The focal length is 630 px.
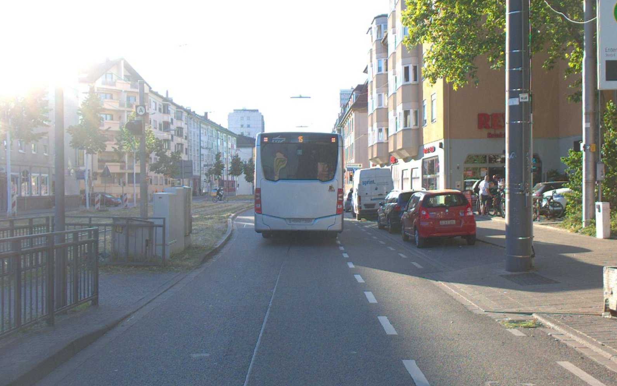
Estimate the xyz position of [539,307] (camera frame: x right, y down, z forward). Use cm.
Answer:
(299, 142, 807)

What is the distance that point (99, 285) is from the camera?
974cm

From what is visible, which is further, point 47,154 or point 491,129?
point 47,154

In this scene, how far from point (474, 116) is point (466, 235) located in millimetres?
18691

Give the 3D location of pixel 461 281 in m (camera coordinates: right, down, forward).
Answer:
(2.58, 1.42, 10.50)

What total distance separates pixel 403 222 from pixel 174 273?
384 inches

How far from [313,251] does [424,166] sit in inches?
1009

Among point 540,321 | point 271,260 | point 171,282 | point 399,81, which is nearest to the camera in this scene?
point 540,321

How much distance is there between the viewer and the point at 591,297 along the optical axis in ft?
27.6

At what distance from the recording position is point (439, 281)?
10912 millimetres

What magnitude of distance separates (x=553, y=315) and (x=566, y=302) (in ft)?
2.58

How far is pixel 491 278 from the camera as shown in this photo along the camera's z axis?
1055 cm

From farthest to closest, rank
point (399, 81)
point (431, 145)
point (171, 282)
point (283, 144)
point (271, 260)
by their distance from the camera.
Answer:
1. point (399, 81)
2. point (431, 145)
3. point (283, 144)
4. point (271, 260)
5. point (171, 282)

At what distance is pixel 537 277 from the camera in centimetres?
1039

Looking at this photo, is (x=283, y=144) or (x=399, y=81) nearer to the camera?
(x=283, y=144)

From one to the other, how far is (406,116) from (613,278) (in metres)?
35.5

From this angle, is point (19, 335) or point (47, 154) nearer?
point (19, 335)

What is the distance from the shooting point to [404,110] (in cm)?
4133

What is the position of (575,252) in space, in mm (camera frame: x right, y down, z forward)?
(5608, 1194, 13064)

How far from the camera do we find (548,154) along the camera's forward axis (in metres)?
34.4

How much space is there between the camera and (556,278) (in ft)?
33.4

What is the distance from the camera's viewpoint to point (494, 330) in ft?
22.6

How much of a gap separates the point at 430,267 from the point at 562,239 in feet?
16.9
